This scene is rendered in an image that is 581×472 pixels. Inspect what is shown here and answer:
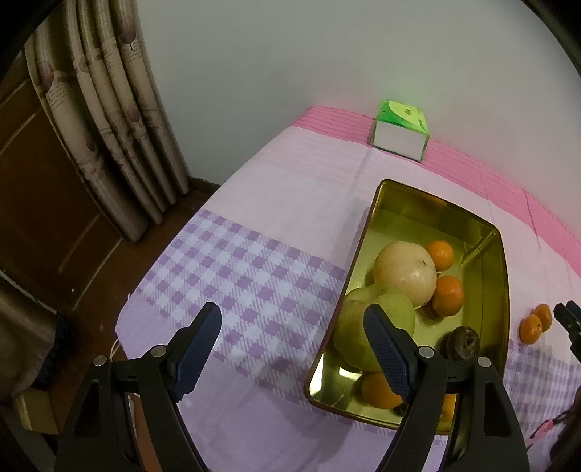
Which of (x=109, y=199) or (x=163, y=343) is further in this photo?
(x=109, y=199)

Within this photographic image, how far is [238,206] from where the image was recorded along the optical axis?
0.28 meters

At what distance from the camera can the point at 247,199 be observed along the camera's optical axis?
0.941 ft

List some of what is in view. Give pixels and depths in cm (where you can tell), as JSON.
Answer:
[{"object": "pale round pear", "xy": [405, 274], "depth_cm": 17.0}, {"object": "dark fruit", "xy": [461, 339], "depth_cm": 15.1}, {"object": "green pear", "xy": [357, 323], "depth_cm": 13.8}, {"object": "gold tray", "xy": [497, 261]}]

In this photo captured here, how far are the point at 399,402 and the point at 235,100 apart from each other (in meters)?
0.75

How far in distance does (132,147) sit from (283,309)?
0.90 metres

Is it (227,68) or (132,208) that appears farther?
(132,208)

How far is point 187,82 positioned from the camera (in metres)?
0.55

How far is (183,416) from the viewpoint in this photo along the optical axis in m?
0.15

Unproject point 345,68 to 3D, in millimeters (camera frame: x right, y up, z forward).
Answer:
(119, 382, 363)

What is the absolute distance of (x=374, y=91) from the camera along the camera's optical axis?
1.235ft

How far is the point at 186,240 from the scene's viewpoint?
0.25m

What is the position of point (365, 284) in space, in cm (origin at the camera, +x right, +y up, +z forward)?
(7.5, -4.0, 21.5)

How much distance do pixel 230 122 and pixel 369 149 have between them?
0.50m

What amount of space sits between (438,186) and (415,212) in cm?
11.2

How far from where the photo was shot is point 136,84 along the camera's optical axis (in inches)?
20.84

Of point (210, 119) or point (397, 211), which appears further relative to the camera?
point (210, 119)

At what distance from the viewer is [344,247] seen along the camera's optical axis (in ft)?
0.79
